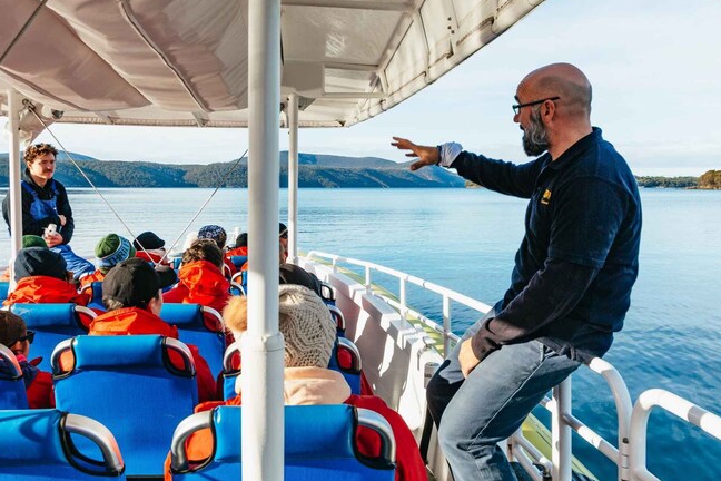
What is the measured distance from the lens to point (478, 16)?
8.40 feet

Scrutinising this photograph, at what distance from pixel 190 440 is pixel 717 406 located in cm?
1183

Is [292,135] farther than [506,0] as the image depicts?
Yes

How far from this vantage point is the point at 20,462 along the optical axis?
3.48 feet

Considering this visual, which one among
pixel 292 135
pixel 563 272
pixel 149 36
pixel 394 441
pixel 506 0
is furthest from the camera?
pixel 292 135

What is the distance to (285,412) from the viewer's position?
108cm

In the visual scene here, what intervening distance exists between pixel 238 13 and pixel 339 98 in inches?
105

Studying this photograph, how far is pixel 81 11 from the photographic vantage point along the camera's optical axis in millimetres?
1595

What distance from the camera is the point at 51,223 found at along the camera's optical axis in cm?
462

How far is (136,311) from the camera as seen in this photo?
198 centimetres

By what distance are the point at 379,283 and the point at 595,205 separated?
21.8 m

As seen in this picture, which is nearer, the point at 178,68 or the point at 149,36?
the point at 149,36

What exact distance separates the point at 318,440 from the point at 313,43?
3872 mm

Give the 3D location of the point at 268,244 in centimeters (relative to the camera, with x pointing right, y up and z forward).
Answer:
(-16, -1, 97)

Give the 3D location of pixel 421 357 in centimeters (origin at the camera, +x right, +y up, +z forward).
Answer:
(29, -57, 275)

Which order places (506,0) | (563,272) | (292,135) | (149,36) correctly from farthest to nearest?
(292,135), (506,0), (149,36), (563,272)

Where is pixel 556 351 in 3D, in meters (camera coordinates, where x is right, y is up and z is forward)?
(0.52, -0.29, 1.51)

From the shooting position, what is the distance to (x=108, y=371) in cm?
174

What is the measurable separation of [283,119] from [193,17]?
13.8 ft

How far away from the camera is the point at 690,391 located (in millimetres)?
10665

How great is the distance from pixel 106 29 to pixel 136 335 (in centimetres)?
96

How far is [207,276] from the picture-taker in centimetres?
321

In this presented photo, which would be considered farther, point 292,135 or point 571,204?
point 292,135
